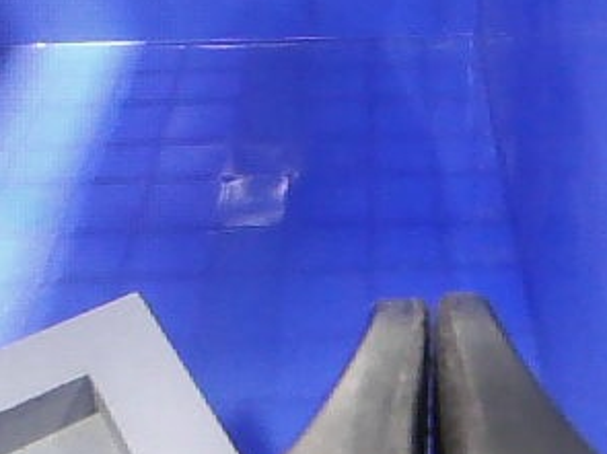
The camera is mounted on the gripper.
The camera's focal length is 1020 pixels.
Estimate the distance between the camera and point (591, 72). Report lengths in cm. Return JSON.
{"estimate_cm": 27.4}
Are the camera and point (105, 243) more than 19 centimetres apart? Return JSON.
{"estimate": true}
What's the depth of point (23, 272) in this frame in cm? Return JSON.
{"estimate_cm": 42.2}
So how far away from us is point (27, 305) in this picture in cm? Return JSON.
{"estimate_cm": 40.7}
how far is it point (27, 305) to point (23, 272)
Report lengths in cm. Return JSON.
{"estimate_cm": 2.0}
